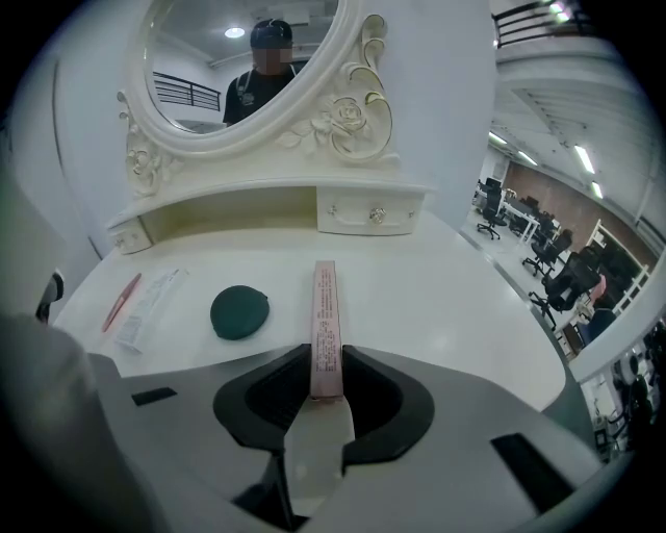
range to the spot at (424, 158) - 10.6 in
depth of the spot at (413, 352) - 4.3 in
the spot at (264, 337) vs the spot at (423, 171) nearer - the spot at (264, 337)
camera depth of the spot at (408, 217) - 9.0 in
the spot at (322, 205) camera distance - 8.9 in
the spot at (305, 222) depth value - 11.4 in
